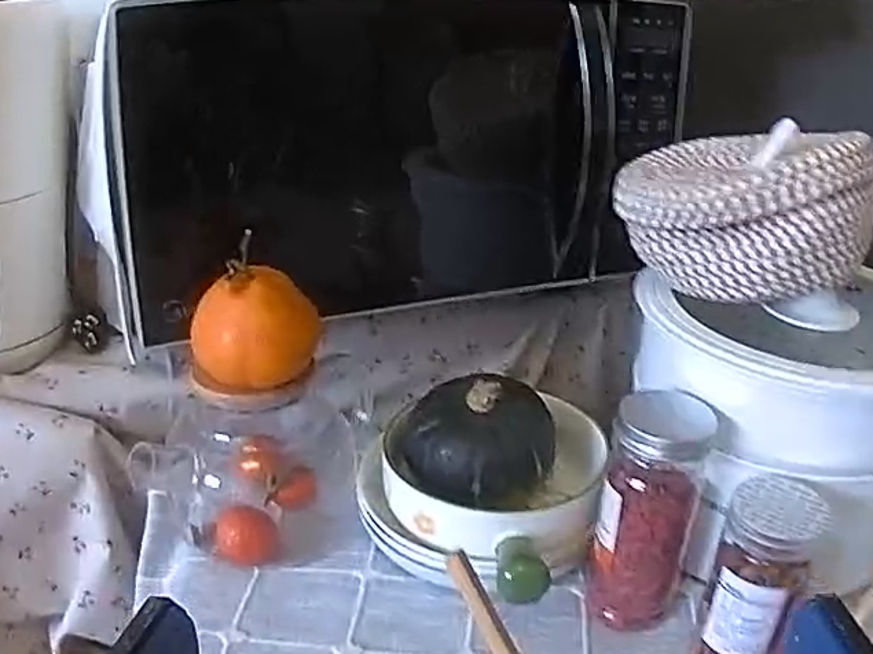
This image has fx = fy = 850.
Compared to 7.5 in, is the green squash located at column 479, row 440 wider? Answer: No.
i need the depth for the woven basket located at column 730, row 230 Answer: Approx. 19 in.
